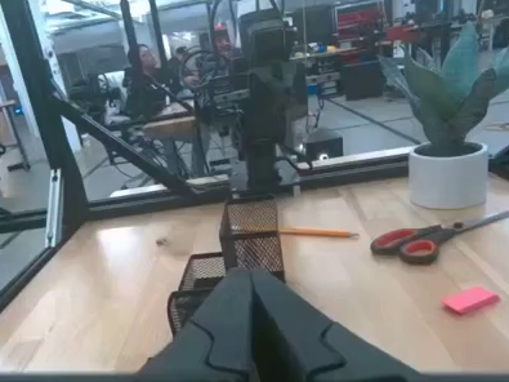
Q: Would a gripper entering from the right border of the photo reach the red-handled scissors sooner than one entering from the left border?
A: Yes
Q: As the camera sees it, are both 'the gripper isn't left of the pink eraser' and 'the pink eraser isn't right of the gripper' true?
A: No
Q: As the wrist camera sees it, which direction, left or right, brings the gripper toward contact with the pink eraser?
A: Right
